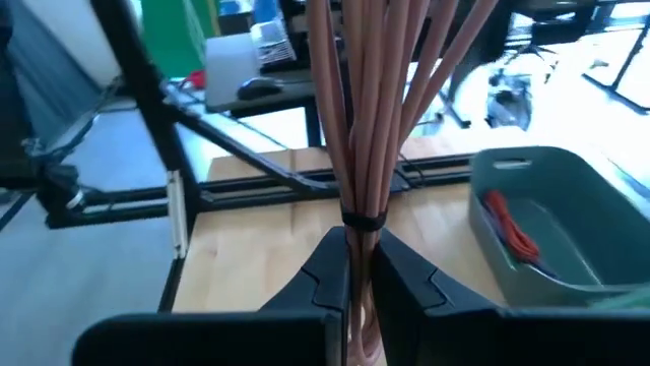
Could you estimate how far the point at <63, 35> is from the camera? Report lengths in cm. around 273.6 cm
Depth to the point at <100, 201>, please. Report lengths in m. around 0.673 m
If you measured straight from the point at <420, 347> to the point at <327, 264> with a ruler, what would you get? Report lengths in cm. around 2.6 cm
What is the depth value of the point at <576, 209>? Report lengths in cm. around 55.3 cm
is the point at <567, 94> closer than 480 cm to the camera yes
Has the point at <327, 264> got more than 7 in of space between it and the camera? no
